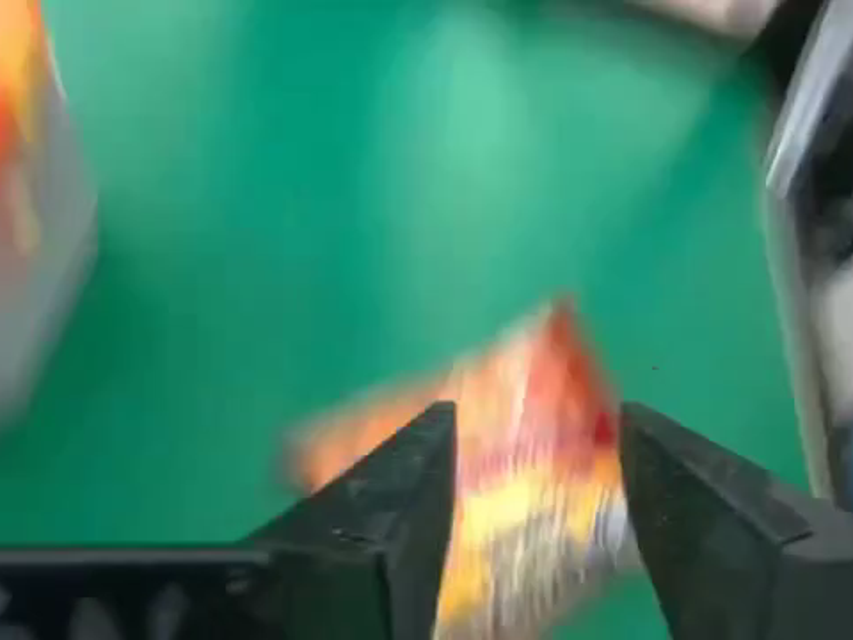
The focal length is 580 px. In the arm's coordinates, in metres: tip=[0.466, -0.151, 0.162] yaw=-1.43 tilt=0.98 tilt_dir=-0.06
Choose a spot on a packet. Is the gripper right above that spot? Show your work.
Packet: at (526, 463)
Where the gripper would land: (405, 581)
Offset right in the picture ≈ 0.040 m
Offset up in the picture ≈ 0.039 m
Picture right, in the arm's axes = (cos(yaw), sin(yaw)) = (cos(-1.43), sin(-1.43)) = (0.140, -0.990)
Picture up, in the arm's axes = (-sin(yaw), cos(yaw)) = (0.990, 0.140)
Move = offset right × picture right + offset up × picture up = 0.040 × (0.140, -0.990) + 0.039 × (0.990, 0.140) = (0.044, -0.034) m
New position = tip + move = (0.466, -0.151) + (0.044, -0.034) = (0.510, -0.185) m
Distance to move = √(0.044² + (-0.034)²) = 0.056 m
Lined up (within 0.02 m)? 0.056 ≥ 0.02, so no
